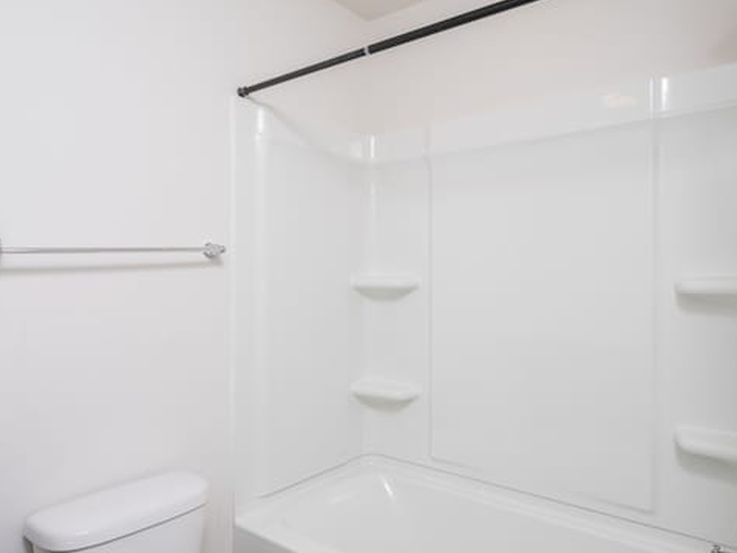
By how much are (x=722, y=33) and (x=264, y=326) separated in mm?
1698

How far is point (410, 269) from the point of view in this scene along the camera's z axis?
227 centimetres

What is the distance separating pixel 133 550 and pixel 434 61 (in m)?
1.98

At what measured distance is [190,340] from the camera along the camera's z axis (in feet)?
5.62

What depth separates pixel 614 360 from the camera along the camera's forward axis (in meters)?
1.77

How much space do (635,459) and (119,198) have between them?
1766 millimetres

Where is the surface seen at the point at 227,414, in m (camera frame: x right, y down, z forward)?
(-0.47, 0.47, 1.83)

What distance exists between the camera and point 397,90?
7.67 feet

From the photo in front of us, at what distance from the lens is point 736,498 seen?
5.15 feet

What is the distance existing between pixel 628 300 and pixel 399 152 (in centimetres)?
106

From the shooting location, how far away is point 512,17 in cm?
201

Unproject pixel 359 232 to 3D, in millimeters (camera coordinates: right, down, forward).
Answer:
(-40, -189, 2348)

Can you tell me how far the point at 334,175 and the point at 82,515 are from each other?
146cm

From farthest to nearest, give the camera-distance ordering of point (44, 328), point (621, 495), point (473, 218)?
point (473, 218)
point (621, 495)
point (44, 328)

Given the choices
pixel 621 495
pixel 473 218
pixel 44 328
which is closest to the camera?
pixel 44 328

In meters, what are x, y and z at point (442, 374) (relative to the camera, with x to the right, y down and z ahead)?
(0.30, 0.39, 2.18)

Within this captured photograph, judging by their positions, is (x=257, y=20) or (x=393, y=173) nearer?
(x=257, y=20)

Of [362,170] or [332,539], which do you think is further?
[362,170]

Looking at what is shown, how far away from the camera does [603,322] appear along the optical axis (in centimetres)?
179

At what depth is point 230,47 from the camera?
1.84m

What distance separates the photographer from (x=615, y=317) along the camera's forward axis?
1768mm

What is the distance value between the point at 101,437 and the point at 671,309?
1709 millimetres

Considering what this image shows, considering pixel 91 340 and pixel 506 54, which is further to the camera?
pixel 506 54
